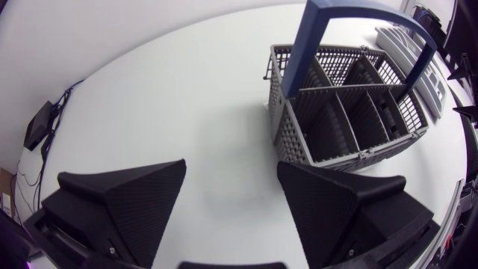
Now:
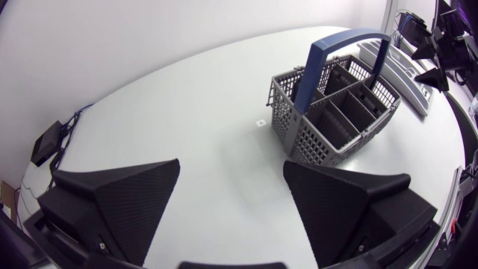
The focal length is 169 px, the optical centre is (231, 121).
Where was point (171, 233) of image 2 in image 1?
hidden
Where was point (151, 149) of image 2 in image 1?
[141, 132]
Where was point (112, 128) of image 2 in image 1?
[100, 107]
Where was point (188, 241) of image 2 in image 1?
[180, 242]
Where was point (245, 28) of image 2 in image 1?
out of view
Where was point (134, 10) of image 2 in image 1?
out of view
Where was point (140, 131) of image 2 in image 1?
[130, 109]
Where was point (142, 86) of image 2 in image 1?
[135, 58]
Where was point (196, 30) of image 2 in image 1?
out of view
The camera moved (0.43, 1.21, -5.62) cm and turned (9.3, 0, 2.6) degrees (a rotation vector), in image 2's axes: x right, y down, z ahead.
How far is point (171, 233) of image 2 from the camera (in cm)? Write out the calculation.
Same point in image 1: hidden, so can't triangulate
Depth by eye: about 22.5 cm
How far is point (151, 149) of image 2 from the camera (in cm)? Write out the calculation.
Same point in image 1: (141, 132)
Lens distortion: too large to triangulate
Depth by eye: about 33.5 cm
